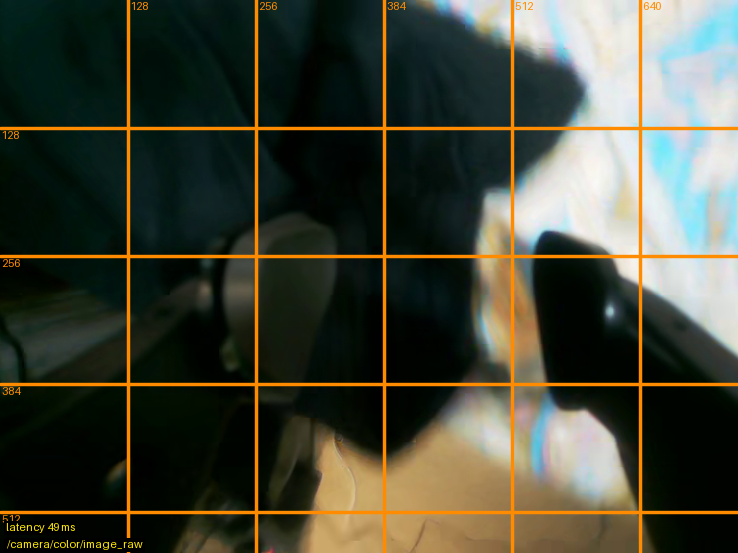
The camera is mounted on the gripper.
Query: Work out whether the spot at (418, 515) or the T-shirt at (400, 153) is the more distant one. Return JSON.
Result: {"result": "spot at (418, 515)"}
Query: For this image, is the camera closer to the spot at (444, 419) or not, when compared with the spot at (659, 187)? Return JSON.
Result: {"result": false}
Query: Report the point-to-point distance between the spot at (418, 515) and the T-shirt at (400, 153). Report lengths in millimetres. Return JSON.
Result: {"result_mm": 180}
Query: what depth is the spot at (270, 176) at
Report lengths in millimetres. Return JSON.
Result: {"result_mm": 196}
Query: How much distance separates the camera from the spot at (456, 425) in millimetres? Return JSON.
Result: {"result_mm": 197}
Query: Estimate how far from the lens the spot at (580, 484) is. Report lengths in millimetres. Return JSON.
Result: {"result_mm": 179}
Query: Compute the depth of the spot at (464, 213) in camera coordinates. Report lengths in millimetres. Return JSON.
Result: {"result_mm": 174}
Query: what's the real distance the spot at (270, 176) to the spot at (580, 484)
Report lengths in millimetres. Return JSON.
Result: {"result_mm": 196}
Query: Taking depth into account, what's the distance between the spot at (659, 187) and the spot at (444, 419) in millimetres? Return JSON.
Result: {"result_mm": 136}
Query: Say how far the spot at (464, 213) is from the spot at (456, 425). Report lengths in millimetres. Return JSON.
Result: {"result_mm": 100}
